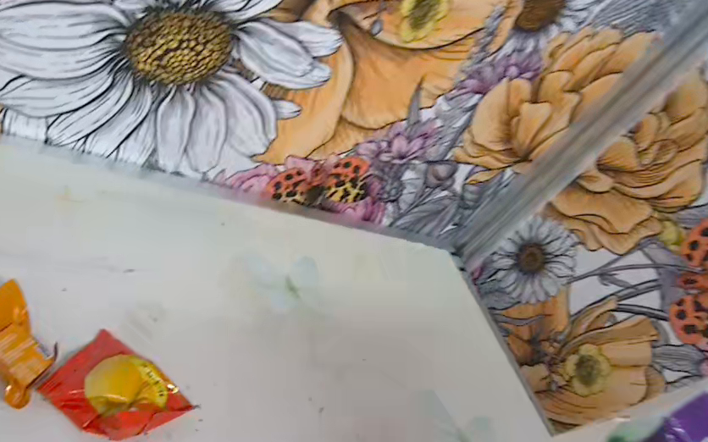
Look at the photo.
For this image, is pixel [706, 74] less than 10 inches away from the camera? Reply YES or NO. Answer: NO
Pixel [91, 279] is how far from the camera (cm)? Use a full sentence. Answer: The camera sees pixel [91, 279] at a depth of 45.8 centimetres.
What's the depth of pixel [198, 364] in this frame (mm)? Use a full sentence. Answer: From the lens, pixel [198, 364] is about 470 millimetres away.
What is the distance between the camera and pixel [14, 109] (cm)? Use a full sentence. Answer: The depth of pixel [14, 109] is 52.3 centimetres.
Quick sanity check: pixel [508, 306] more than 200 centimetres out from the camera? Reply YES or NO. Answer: NO
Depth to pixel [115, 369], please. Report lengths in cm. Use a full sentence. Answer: From the viewpoint of this photo, pixel [115, 369] is 38.4 centimetres away.
